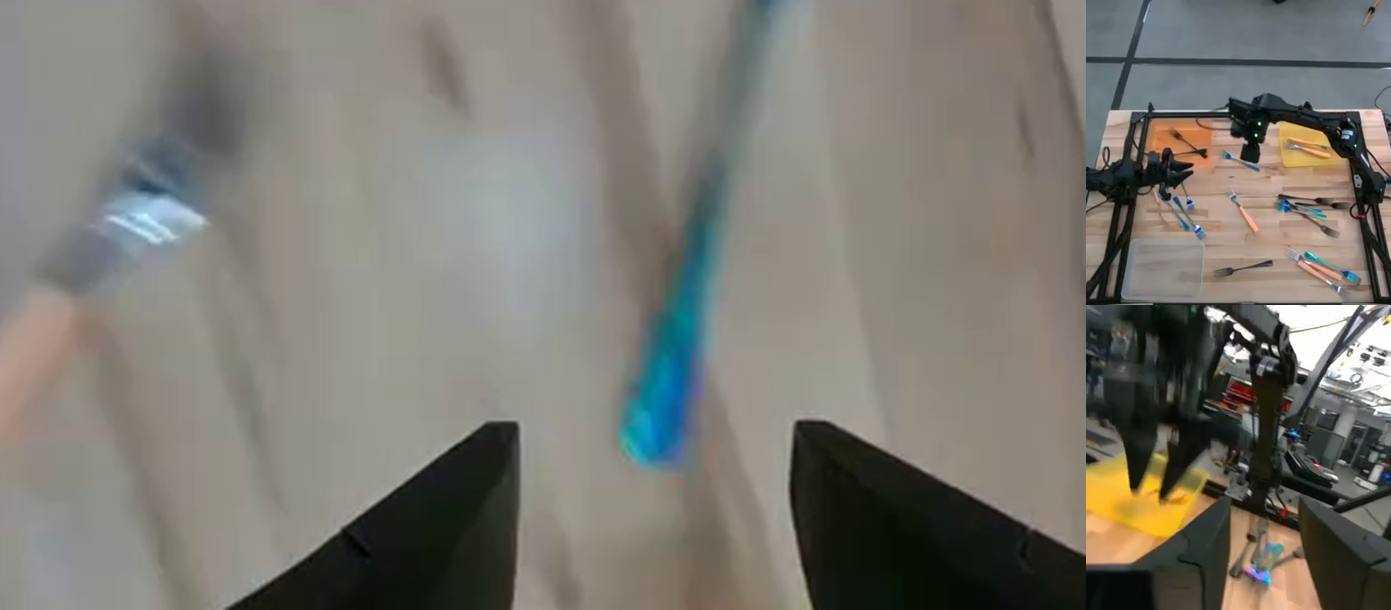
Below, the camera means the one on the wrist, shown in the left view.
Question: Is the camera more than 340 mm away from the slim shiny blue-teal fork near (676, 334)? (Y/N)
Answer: N

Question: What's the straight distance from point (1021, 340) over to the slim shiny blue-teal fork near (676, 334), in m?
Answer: 0.088 m

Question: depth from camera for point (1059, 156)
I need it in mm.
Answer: 211 mm

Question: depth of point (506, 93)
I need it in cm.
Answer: 23.6 cm

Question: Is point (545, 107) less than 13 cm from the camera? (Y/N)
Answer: N

